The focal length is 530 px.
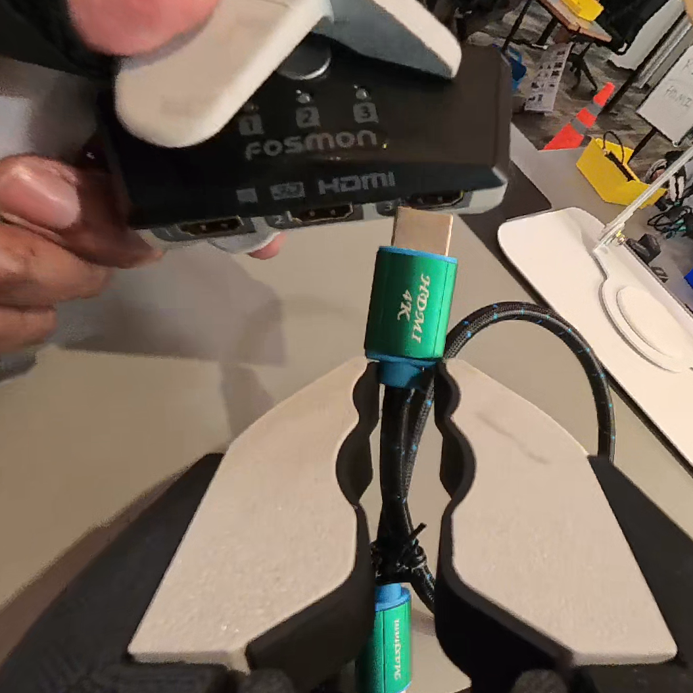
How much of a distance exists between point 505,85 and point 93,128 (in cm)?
10.2

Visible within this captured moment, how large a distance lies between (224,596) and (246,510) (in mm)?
16

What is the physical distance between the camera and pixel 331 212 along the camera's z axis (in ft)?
0.44

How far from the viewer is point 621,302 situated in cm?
35.5

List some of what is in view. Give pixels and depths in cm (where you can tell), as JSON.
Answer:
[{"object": "black switch box", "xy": [327, 137], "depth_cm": 12.6}, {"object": "beige table", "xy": [123, 452], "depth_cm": 16.8}, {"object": "black braided cable", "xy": [594, 383]}]

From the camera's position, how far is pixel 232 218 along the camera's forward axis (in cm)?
13.0

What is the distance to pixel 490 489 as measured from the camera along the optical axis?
83mm

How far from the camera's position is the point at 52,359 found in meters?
0.18

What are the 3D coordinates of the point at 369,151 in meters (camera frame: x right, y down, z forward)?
(0.006, -0.043, 0.125)

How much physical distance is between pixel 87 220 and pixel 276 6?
67 mm

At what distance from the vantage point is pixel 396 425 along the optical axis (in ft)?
0.43

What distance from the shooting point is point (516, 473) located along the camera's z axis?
0.09 meters

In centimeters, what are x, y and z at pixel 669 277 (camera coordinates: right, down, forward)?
(103.3, -21.3, 159.8)

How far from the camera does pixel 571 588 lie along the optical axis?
0.07 m
